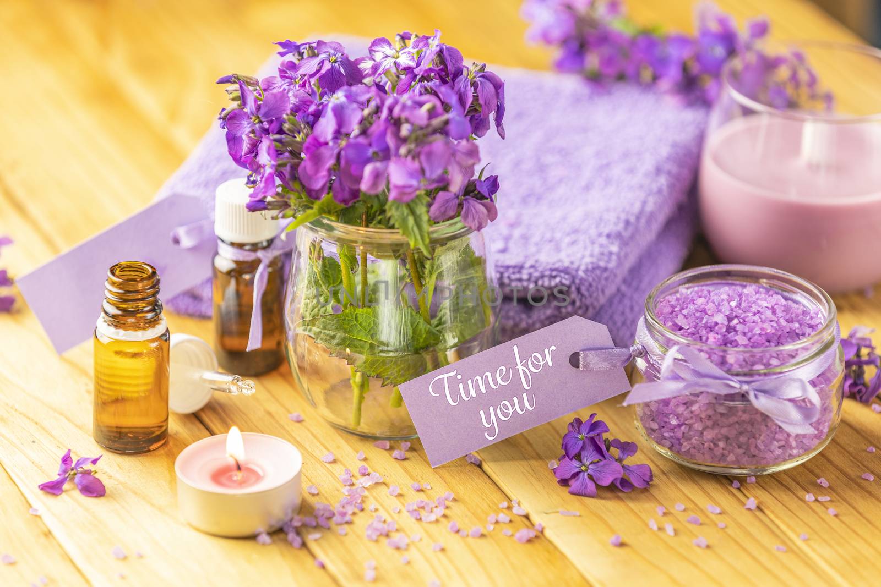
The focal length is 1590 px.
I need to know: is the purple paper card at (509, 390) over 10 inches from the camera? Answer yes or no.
Yes

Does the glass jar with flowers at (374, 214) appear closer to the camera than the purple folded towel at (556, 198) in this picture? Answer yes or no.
Yes

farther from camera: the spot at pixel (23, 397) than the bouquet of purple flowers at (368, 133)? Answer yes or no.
Yes

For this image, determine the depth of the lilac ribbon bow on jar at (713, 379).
Depth: 52.0 centimetres.

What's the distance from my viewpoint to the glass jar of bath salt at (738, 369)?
Depth: 52.3 centimetres.

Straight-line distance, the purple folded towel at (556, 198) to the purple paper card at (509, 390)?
Estimated: 14.6 centimetres.

